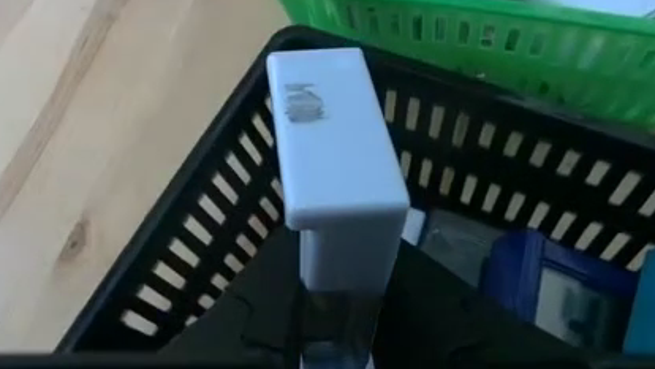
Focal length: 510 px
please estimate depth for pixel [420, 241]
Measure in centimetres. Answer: Approximately 15.0cm.
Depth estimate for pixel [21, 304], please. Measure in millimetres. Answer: Approximately 175mm.
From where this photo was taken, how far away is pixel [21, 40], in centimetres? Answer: Approximately 23.4cm.
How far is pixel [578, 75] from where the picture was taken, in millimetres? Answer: Approximately 158mm.
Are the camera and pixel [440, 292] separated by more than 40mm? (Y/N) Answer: Y.
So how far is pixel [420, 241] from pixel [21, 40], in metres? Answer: Approximately 0.212m.
